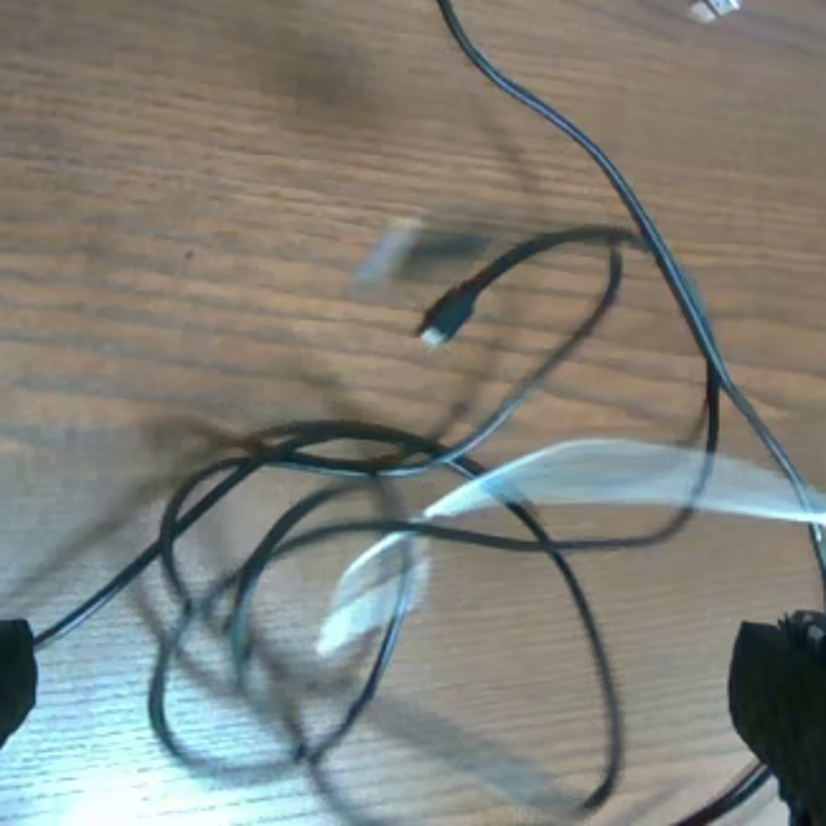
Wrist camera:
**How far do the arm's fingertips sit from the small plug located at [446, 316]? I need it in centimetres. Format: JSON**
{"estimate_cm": 26.6}

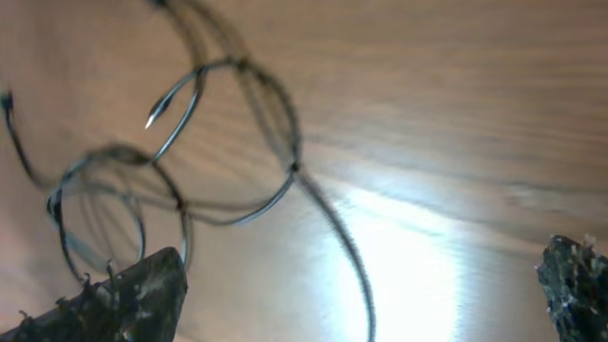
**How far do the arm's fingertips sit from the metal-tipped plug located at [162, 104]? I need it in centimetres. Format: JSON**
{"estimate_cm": 31.2}

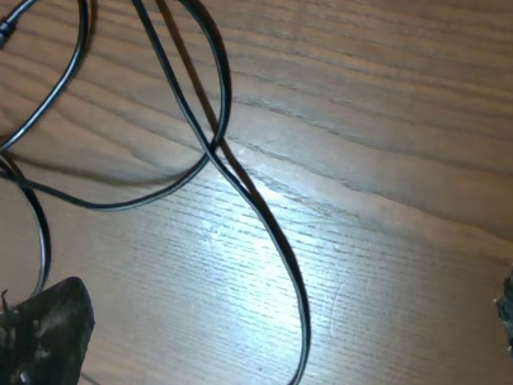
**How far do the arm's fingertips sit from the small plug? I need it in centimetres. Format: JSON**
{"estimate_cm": 24.5}

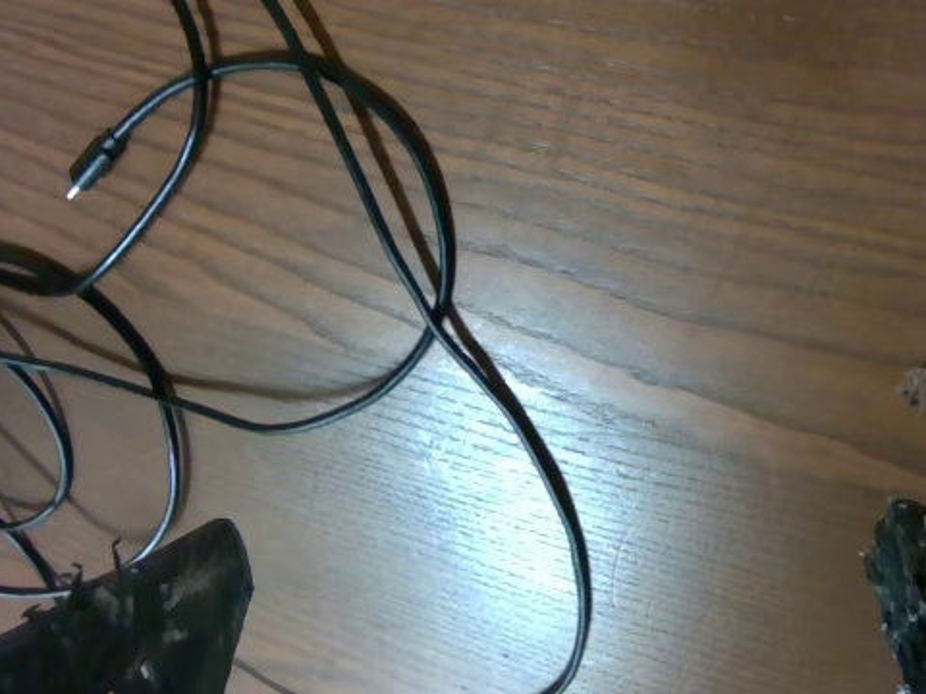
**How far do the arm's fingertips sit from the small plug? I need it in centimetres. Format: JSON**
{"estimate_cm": 24.9}

